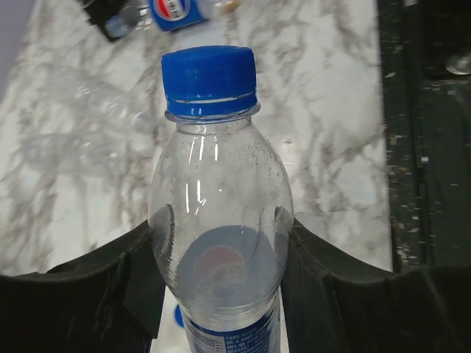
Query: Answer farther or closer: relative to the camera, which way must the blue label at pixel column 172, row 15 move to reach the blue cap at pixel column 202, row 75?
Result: Closer
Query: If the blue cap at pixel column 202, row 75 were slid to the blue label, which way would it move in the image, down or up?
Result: Up
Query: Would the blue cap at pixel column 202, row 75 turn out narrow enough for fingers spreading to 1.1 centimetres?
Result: No
